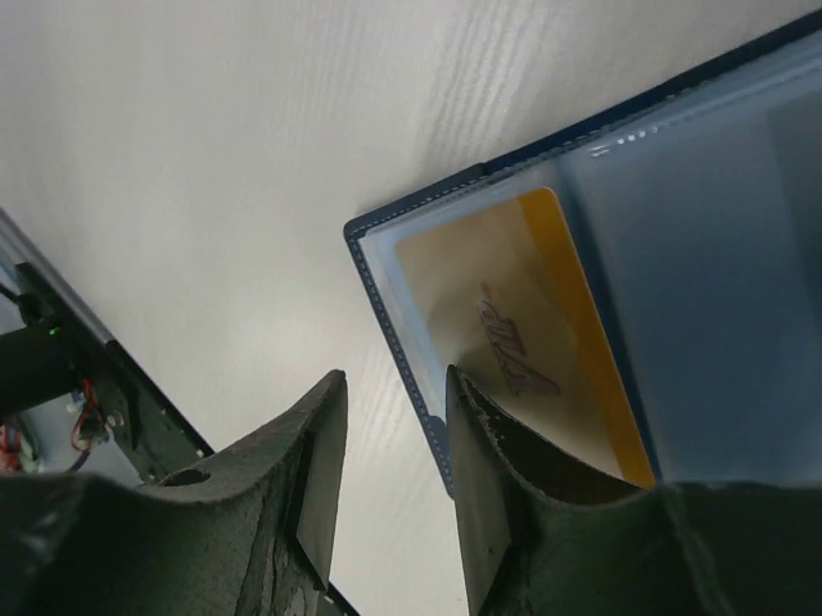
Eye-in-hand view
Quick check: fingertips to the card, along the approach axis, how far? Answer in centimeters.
0.6
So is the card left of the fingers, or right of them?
right
